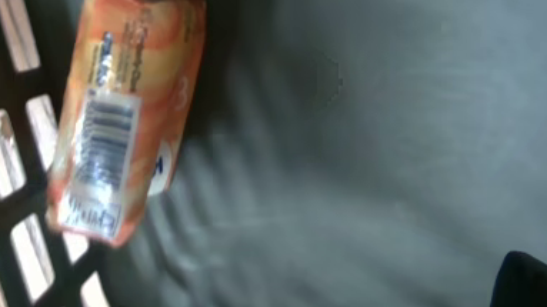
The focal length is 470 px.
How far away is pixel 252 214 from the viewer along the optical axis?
18.5 centimetres

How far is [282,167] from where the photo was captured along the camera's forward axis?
7.02 inches

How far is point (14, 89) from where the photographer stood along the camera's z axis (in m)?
0.136

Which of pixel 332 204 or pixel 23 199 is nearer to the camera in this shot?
pixel 23 199

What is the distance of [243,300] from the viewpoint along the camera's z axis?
196 mm

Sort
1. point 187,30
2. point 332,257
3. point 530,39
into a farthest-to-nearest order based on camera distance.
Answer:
1. point 332,257
2. point 530,39
3. point 187,30

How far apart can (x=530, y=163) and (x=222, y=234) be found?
11.4cm

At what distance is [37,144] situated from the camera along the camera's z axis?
144 mm

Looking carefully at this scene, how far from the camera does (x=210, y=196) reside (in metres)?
0.184

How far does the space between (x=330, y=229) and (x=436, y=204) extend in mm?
39

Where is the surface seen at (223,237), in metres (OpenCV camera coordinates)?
(-0.021, 0.034, 0.189)

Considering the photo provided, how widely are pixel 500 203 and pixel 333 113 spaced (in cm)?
6.7

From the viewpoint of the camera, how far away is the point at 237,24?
0.163m

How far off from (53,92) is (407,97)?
0.407 feet

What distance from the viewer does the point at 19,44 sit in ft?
0.457

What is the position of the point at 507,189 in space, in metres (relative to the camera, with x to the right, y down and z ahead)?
(0.081, 0.012, 0.175)

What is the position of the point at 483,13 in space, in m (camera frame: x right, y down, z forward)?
(0.068, -0.046, 0.158)

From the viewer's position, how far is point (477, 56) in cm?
16.3

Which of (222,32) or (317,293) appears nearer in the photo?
(222,32)

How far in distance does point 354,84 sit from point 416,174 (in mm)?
40

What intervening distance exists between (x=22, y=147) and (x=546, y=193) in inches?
6.97

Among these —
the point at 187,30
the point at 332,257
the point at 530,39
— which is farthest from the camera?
the point at 332,257

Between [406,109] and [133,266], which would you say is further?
[133,266]
